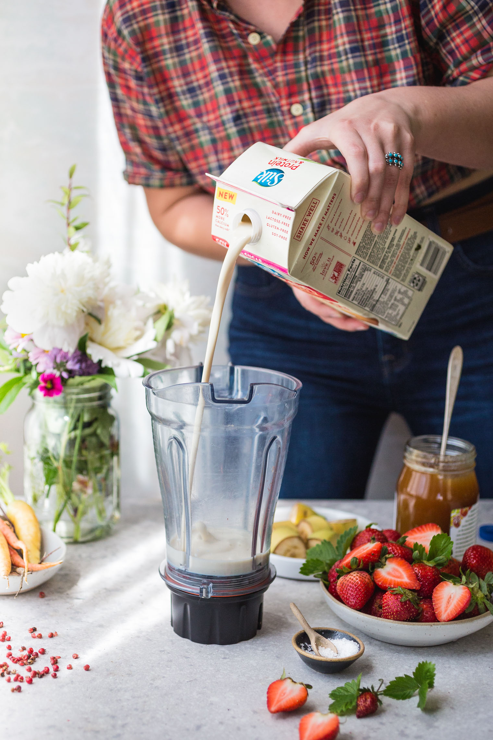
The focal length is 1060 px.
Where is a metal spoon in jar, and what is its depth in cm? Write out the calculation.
Position in the image: (451, 391)
Edges: (441, 456), (457, 344)
Span in pixels = sqrt((457 - 441)**2 + (456 - 344)**2) = 113 px
True span ~ 11.5 cm
Depth = focal length * true span / span in pixels = 1060 * 11.5 / 113 = 107.9 cm
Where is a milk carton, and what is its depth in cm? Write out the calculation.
Position in the image: (329, 238)
Edges: (209, 175), (426, 300)
Span in pixels = sqrt((426 - 209)**2 + (300 - 175)**2) = 250 px
True span ~ 22.7 cm
Depth = focal length * true span / span in pixels = 1060 * 22.7 / 250 = 96.2 cm
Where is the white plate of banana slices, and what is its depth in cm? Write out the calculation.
Position in the image: (305, 534)
Edges: (270, 556), (349, 511)
Span in pixels = sqrt((349 - 270)**2 + (556 - 511)**2) = 91 px
True span ~ 9.1 cm
Depth = focal length * true span / span in pixels = 1060 * 9.1 / 91 = 106.0 cm
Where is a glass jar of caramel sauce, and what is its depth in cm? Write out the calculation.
Position in the image: (440, 488)
Edges: (426, 435), (454, 556)
Span in pixels = sqrt((454 - 426)**2 + (556 - 435)**2) = 124 px
True span ~ 12.2 cm
Depth = focal length * true span / span in pixels = 1060 * 12.2 / 124 = 104.3 cm
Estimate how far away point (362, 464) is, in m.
1.39
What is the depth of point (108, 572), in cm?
105.1
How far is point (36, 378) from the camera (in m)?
1.08
